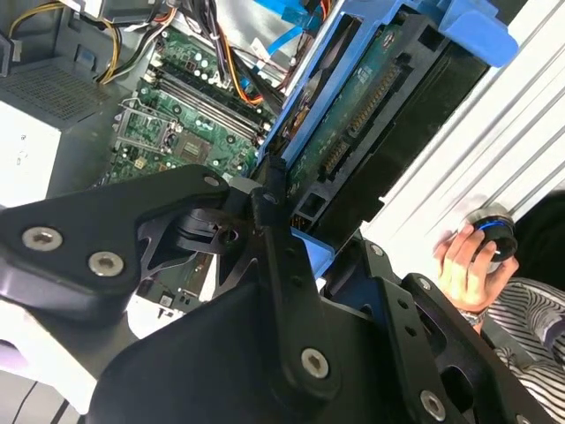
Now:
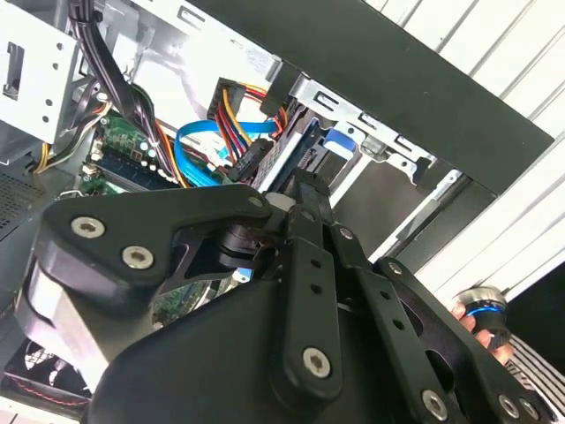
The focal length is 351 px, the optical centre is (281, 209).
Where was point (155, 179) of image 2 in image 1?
[205, 88]
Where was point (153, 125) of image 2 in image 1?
[216, 23]
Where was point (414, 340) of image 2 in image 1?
on the gripper
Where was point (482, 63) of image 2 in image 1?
out of view
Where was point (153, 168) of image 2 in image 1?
[204, 77]
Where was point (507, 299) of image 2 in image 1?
[513, 218]
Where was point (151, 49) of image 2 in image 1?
out of view
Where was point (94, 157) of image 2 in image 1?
[155, 64]
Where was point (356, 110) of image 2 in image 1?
out of view
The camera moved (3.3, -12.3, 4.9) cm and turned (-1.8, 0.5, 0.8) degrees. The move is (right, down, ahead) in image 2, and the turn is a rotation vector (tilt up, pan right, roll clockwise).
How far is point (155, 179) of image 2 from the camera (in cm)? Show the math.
Match in image 1: (205, 88)
Lens distortion: small
With the camera's turn undone = (205, 88) rotated by (1.8, -0.5, -0.8) degrees = (199, 76)
Disparity in y = 76 - 179 = -103 px
Pixels from centre = 76 - 209 = -133 px
Depth = (focal length * move down - pixels from centre * move ahead) / disparity = (351 * (-12.3) - (-133) * 4.9) / (-103) = (-4317.3 - (-651.7)) / (-103) = -3665.6 / (-103) = 35.6 cm
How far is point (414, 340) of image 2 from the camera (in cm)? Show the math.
Match in image 1: it moves with the camera, so can't triangulate
Depth ~ 8.5 cm
